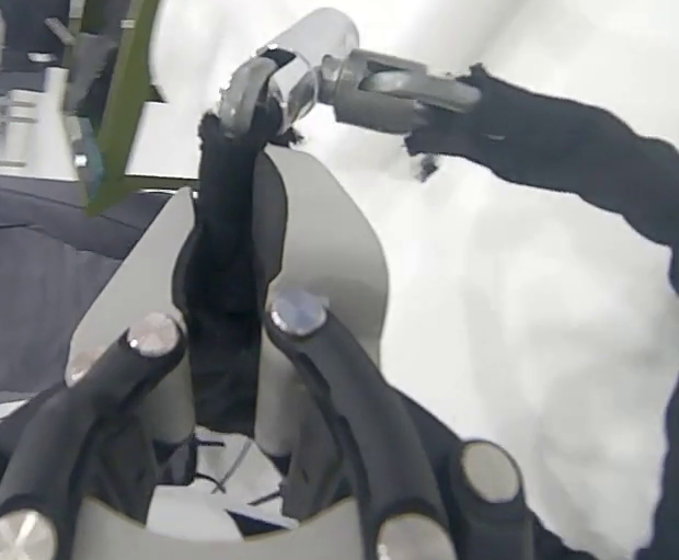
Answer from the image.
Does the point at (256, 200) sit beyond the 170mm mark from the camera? No
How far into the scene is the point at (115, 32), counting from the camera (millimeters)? About 800mm
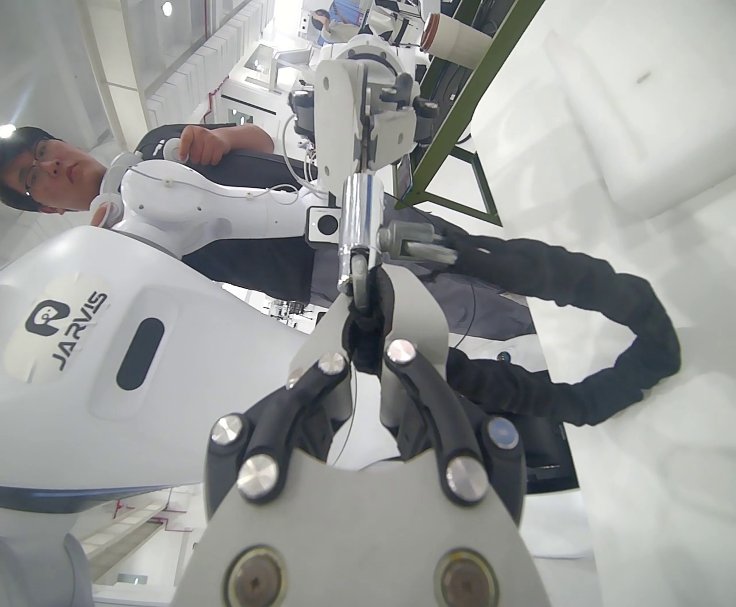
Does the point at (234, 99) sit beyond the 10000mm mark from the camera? No
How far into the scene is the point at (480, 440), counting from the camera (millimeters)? About 67mm
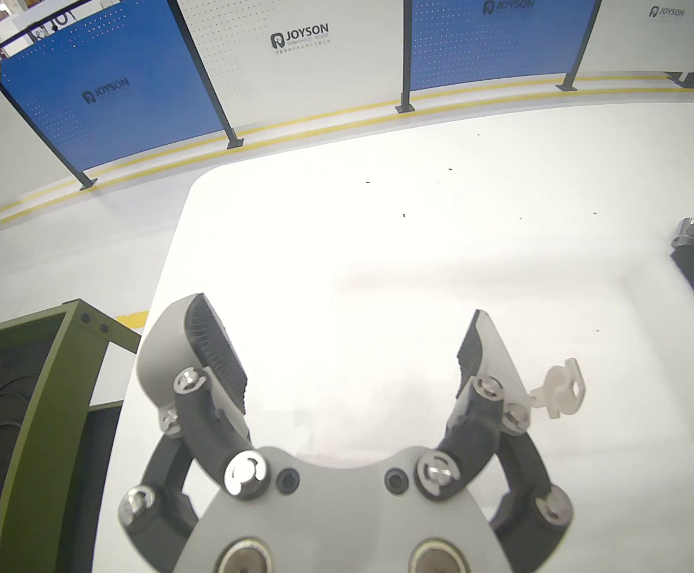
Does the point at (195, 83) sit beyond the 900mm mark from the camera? Yes
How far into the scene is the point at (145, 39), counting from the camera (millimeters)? About 1572mm
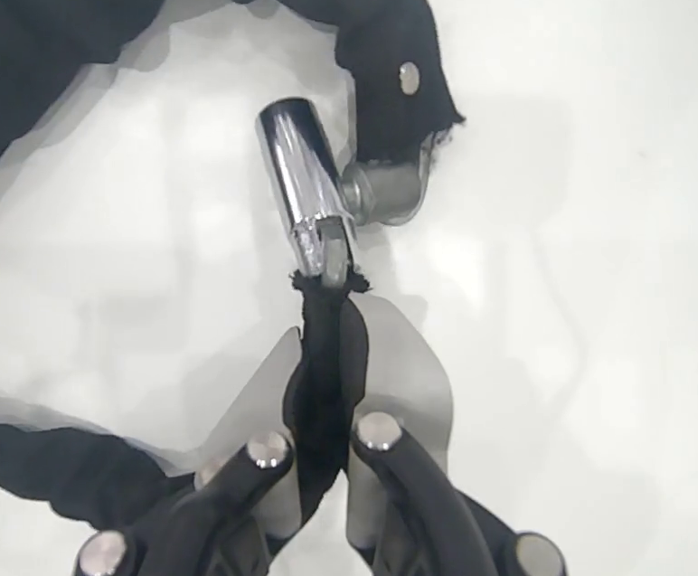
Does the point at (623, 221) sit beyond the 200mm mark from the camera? No
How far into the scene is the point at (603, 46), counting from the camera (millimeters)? About 129mm
